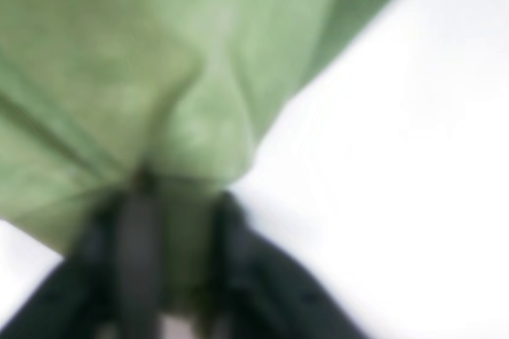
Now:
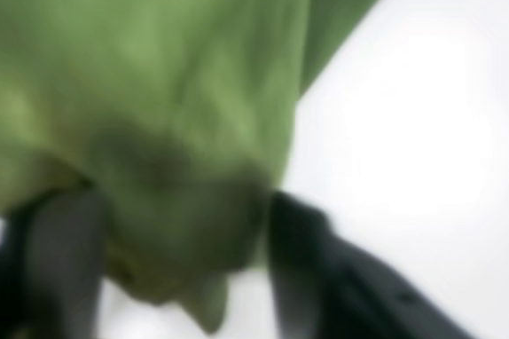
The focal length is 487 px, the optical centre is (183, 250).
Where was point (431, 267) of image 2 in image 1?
out of view
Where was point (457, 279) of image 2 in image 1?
out of view
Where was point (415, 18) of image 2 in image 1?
out of view
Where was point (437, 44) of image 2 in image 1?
out of view
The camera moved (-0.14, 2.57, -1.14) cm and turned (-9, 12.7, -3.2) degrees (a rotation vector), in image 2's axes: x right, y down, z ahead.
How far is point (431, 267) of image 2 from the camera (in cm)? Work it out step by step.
In image 1: out of view, so can't triangulate
Estimated depth ≈ 16.5 cm
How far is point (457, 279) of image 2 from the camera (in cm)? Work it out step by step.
In image 1: out of view, so can't triangulate
Estimated depth ≈ 16.5 cm
